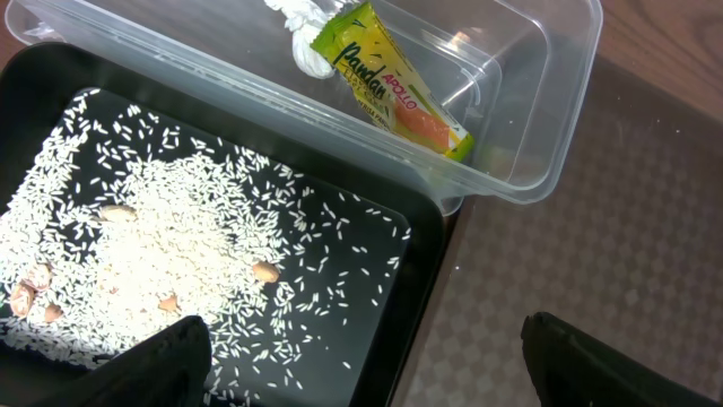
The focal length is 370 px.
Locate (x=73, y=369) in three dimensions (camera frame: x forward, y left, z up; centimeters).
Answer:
(22.5, 18.0, -10.3)

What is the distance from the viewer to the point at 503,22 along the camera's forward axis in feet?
0.801

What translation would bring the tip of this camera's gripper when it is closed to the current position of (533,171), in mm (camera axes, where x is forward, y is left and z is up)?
(98, -91, 51)

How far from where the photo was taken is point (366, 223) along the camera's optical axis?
0.270 metres

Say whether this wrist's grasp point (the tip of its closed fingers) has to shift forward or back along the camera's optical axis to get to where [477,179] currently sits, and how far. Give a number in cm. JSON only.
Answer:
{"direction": "forward", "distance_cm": 8.3}

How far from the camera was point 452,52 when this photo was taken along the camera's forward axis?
294mm

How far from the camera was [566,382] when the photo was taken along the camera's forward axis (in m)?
0.078

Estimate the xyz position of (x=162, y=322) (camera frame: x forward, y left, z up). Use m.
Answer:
(0.237, 0.131, -0.077)

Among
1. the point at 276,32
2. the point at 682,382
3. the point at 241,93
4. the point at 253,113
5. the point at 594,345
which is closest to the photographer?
the point at 594,345

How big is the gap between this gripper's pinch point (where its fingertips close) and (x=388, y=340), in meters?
0.175

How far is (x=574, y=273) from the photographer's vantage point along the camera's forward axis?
301 millimetres

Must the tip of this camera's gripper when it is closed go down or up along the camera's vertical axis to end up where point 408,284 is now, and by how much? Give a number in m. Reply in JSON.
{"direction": "down", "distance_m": 0.024}

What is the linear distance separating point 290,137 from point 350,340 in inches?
5.77

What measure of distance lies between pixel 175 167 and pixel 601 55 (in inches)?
14.58

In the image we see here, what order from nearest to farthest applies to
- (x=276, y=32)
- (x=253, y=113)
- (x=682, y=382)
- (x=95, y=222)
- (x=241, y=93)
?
(x=241, y=93)
(x=253, y=113)
(x=95, y=222)
(x=276, y=32)
(x=682, y=382)

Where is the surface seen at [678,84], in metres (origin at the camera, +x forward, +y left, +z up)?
(0.345, -0.300, 0.114)

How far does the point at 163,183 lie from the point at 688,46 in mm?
482

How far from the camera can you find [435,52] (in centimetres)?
29.3

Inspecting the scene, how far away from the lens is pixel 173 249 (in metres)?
0.243

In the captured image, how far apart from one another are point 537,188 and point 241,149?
0.190 meters

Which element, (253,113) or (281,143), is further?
(281,143)

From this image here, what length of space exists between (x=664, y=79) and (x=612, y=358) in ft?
1.288

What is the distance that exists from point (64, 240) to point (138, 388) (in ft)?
0.726

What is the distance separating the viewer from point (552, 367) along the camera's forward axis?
3.26 inches

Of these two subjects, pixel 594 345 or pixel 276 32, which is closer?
pixel 594 345

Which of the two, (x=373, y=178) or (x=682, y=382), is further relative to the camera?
(x=682, y=382)

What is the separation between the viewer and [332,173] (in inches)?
10.18
